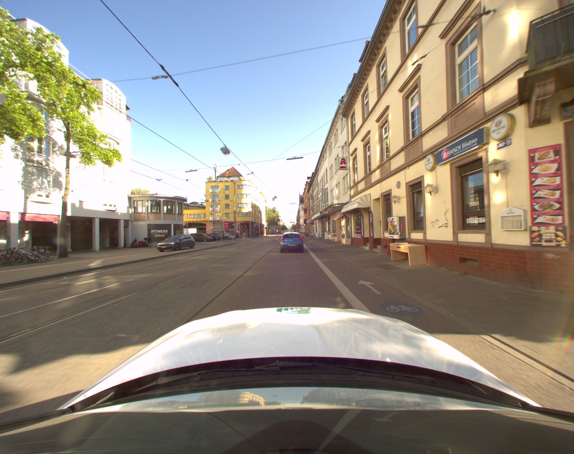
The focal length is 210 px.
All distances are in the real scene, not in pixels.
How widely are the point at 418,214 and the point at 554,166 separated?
5.14 m

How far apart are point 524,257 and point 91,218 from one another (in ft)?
114

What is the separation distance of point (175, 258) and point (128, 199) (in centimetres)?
1847

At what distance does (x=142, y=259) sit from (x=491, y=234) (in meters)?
16.5

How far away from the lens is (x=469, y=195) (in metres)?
8.06

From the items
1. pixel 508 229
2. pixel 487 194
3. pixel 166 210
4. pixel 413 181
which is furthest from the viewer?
pixel 166 210

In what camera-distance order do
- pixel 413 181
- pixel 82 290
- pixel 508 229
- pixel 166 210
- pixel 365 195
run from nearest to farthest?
pixel 508 229 < pixel 82 290 < pixel 413 181 < pixel 365 195 < pixel 166 210

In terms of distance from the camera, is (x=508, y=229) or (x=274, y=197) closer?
(x=508, y=229)

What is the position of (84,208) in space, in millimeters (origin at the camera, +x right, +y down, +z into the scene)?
(-20375, -1712, 21174)

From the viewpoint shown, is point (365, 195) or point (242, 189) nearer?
point (365, 195)

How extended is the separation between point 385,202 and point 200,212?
62.2 m

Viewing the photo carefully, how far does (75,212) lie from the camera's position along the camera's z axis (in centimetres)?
2034

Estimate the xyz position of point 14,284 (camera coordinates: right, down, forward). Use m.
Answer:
(-9.48, 2.00, 7.37)

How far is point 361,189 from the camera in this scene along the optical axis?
16.1 m

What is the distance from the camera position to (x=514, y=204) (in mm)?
5010

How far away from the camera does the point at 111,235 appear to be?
27817mm

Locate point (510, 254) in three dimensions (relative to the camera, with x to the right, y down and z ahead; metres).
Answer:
(5.15, 0.68, 5.05)

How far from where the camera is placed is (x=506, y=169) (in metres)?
5.18

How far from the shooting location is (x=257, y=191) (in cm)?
7912

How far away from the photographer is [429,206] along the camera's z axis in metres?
8.15

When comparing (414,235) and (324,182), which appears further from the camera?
(324,182)

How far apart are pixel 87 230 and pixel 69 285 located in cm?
2671

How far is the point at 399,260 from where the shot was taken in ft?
31.4
